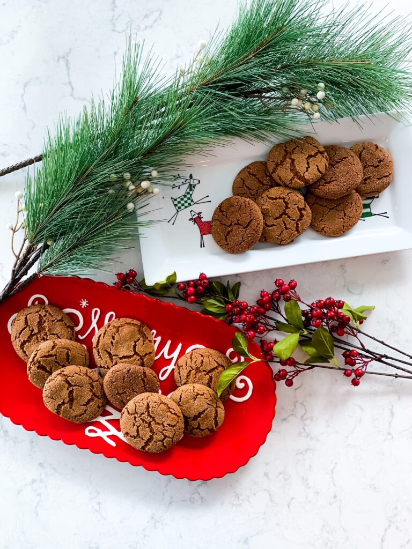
Say the depth of the green leaf at pixel (230, 375). Answer in a sentence. I'd say 66.7 cm.
Give me the direct distance from the green leaf at pixel (230, 375) to the gingersnap cookie at pixel (39, 327). Answer in a sentence. It's about 20.8 cm.
Where along the depth axis is the berry cluster at pixel (352, 363), counting from the camera? Tell me briefly. About 71.1 cm from the camera.
Tell me the distance from the viewpoint to the gingersnap cookie at pixel (39, 327). Answer in a sentence. The camera is 69.4 cm from the gingersnap cookie at pixel (39, 327).
Let me check the distance from the berry cluster at pixel (352, 363) to the spot at (355, 420). Answer in a sentence. The distance is about 7.8 cm.
